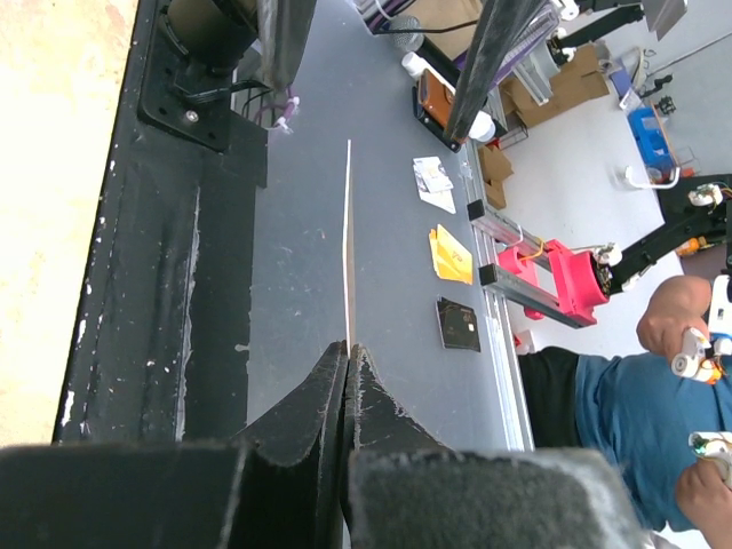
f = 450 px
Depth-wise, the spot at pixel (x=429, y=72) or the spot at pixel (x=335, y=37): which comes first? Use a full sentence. Of the spot at pixel (x=429, y=72) and the spot at pixel (x=335, y=37), nearest the camera position is the spot at pixel (x=335, y=37).
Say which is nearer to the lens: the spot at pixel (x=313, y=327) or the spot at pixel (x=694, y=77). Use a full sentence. Between the spot at pixel (x=313, y=327) and the spot at pixel (x=694, y=77), the lens is nearest to the spot at pixel (x=313, y=327).
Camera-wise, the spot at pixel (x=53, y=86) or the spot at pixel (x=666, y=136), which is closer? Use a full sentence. For the spot at pixel (x=53, y=86) versus the spot at pixel (x=666, y=136), closer to the camera is the spot at pixel (x=53, y=86).
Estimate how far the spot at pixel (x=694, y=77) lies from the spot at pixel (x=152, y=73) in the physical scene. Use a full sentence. Taking depth into account, the spot at pixel (x=152, y=73) and the spot at pixel (x=694, y=77) are 314 cm apart.
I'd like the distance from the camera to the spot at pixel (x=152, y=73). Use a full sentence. Seen from the camera, the spot at pixel (x=152, y=73) lies at a depth of 33 cm.
